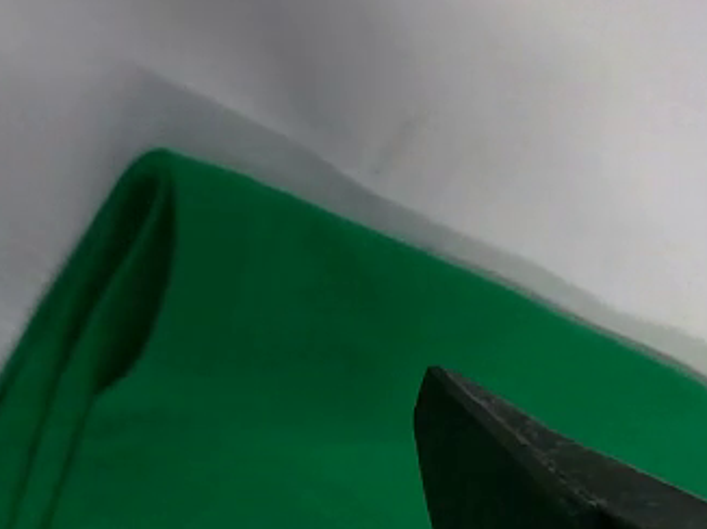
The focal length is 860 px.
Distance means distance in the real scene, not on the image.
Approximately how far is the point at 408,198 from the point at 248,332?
0.145 feet

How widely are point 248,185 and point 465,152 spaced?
47 mm

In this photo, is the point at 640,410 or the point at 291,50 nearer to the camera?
the point at 291,50

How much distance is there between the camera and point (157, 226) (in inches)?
6.47

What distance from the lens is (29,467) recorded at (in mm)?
180

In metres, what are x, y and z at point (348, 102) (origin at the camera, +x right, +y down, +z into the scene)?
(-0.002, -0.031, 0.167)

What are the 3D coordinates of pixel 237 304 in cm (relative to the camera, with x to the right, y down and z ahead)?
(-2.5, 0.8, 17.9)

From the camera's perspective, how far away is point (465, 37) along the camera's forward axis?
169 millimetres

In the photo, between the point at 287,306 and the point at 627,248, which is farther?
the point at 627,248

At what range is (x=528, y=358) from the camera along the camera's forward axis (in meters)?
0.22

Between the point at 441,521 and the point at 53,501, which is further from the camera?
the point at 53,501

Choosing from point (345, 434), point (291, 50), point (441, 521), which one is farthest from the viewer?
point (345, 434)

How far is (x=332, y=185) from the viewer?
0.17 metres

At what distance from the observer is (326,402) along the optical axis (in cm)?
20.0

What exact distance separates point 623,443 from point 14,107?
0.601 feet

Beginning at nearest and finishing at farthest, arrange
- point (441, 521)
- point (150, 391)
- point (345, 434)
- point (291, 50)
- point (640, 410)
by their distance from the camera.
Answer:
point (441, 521), point (291, 50), point (150, 391), point (345, 434), point (640, 410)

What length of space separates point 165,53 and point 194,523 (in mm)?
116

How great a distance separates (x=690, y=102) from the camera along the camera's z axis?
0.20 m

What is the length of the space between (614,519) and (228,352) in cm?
11.2

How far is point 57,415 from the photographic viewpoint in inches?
6.94

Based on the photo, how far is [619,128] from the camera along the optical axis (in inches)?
7.61

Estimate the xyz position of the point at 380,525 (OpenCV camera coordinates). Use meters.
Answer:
(0.007, 0.069, 0.228)

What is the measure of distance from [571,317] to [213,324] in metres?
0.09
